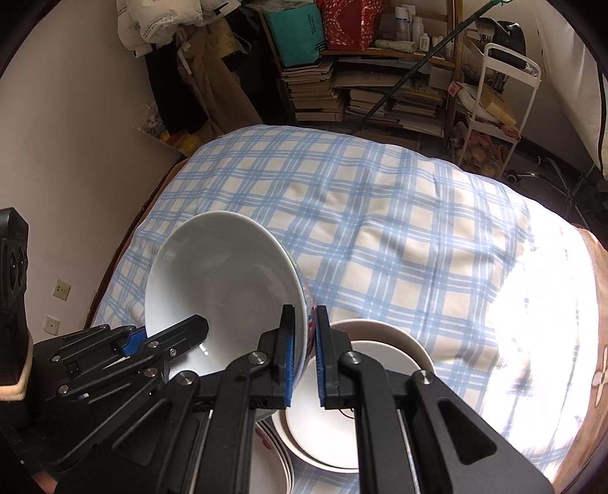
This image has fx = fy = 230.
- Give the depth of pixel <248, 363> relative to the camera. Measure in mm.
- Approx. 77 millimeters.
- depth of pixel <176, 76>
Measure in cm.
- Approx. 60.8 centimeters.
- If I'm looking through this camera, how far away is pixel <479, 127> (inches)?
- Approx. 19.1 inches.
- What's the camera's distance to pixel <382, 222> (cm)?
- Approx. 26.4 centimeters.
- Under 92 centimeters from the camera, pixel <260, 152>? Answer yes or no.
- Yes.
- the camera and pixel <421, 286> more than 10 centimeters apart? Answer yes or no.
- Yes.
